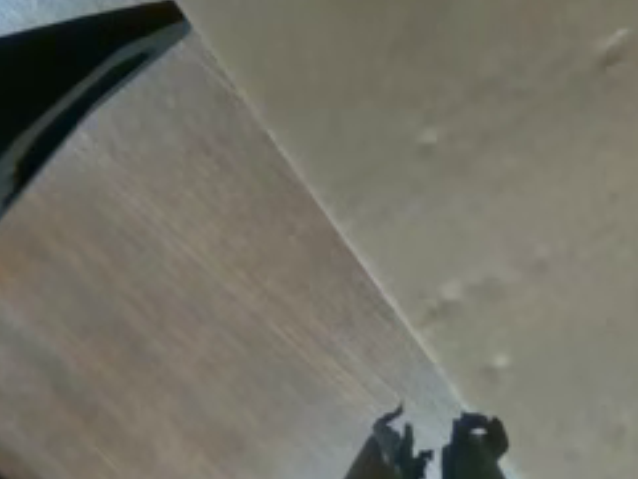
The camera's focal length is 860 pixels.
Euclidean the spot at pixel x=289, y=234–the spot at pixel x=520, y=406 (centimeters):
16.7
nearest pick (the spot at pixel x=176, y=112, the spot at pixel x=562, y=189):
spot at pixel x=562, y=189
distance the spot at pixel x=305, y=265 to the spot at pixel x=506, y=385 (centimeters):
16.5
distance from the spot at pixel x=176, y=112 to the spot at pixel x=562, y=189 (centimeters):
19.0
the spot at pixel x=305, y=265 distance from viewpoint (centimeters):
30.2
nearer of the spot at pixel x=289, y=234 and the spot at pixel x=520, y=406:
spot at pixel x=520, y=406
